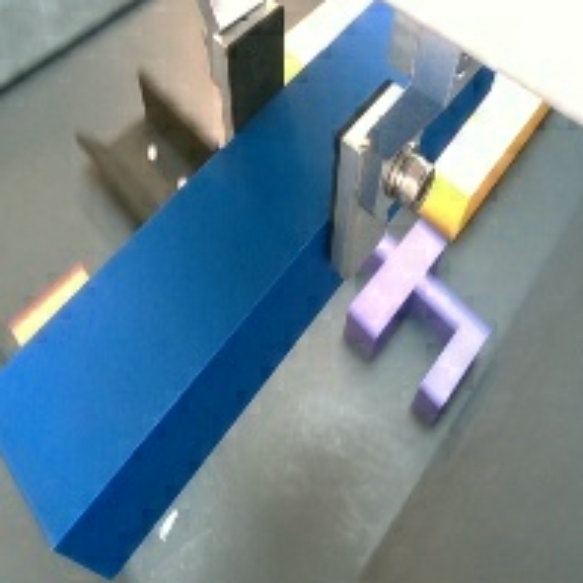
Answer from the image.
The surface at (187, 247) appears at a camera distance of 12.3 cm.
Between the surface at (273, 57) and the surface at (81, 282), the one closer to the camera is the surface at (273, 57).
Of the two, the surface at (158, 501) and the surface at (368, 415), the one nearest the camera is the surface at (158, 501).
